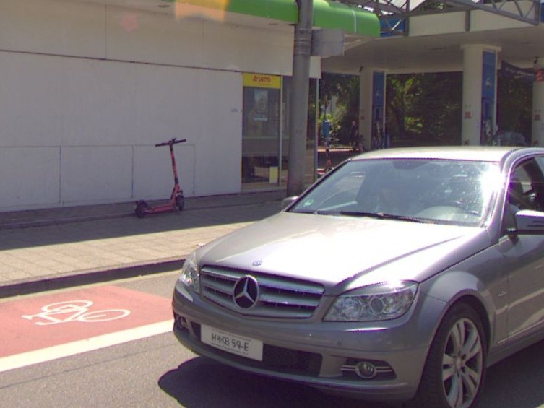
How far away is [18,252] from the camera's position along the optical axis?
8008mm

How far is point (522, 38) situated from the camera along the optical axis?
99.9 feet

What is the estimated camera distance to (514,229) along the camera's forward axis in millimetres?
4817

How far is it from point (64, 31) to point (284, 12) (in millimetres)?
4479

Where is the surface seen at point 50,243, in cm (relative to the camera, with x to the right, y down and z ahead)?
(-273, 50, 870)

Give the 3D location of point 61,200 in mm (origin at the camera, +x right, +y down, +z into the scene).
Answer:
(-3347, -18, 11193)

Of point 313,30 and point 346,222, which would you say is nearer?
point 346,222

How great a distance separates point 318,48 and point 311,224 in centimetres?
991

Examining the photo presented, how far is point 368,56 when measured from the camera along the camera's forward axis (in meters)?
37.7

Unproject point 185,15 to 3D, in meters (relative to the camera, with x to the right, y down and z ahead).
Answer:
(-1.57, -3.35, 13.08)

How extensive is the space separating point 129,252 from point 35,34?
160 inches

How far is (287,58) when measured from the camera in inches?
618

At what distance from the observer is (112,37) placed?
11715mm

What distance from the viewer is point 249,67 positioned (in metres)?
14.8

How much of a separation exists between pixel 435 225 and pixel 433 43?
94.7 feet

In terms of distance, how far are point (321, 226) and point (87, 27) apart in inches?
307

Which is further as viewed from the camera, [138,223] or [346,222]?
[138,223]

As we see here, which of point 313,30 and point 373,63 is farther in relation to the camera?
point 373,63

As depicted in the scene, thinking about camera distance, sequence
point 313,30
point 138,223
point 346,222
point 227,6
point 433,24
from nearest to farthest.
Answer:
point 346,222
point 138,223
point 227,6
point 313,30
point 433,24

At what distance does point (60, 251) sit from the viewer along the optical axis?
8.22m

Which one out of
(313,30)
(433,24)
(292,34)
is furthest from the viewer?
(433,24)

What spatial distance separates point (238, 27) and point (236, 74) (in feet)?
2.94

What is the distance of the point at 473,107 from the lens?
3118cm
